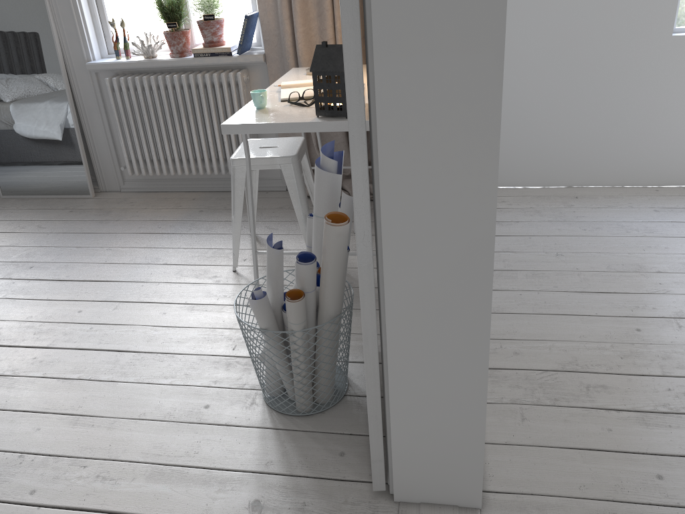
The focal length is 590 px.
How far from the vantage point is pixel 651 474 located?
1582 millimetres

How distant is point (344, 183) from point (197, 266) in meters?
1.01

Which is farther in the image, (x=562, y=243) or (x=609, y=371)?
(x=562, y=243)

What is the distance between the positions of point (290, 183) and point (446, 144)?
1556 millimetres

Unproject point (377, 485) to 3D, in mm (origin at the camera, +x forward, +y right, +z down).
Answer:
(1557, 92, 605)

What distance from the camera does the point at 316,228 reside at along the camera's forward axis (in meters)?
1.82

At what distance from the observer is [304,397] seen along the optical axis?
6.04 ft

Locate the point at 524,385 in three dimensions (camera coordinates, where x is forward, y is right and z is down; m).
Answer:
(1.93, 0.59, 0.42)

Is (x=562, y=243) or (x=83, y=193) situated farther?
(x=83, y=193)

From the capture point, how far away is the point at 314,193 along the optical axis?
179cm

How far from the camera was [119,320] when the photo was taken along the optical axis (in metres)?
2.46

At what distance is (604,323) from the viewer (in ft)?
7.22

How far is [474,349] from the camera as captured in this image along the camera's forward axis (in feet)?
4.27

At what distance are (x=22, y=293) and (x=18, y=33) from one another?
1699 mm

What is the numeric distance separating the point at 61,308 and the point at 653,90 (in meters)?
3.09

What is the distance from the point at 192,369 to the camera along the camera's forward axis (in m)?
2.14

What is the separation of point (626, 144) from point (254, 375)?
2432mm

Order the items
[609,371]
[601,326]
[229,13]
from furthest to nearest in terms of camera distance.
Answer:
[229,13] → [601,326] → [609,371]

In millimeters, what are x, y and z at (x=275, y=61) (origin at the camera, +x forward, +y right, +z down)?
(3279, -368, -1070)

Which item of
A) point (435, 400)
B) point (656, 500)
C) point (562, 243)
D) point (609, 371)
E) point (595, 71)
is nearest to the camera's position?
point (435, 400)

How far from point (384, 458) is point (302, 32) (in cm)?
225

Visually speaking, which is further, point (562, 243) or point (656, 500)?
point (562, 243)

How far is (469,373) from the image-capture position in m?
1.33
